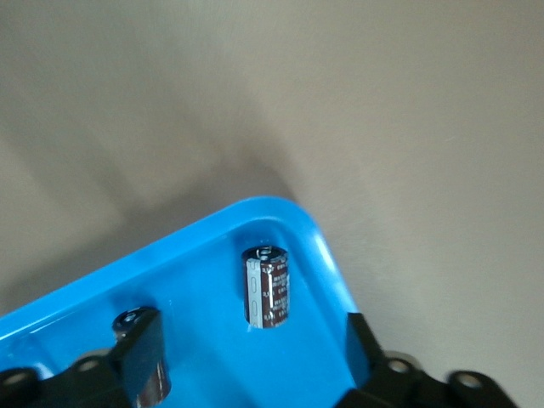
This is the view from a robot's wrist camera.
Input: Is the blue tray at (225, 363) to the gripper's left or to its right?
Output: left
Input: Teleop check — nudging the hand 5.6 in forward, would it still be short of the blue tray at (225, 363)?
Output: no
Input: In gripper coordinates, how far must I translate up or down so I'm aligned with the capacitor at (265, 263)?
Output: up by 2.5 cm
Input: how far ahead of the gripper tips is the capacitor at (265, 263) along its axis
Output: about 4.0 cm
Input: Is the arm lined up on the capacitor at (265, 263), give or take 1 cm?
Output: no
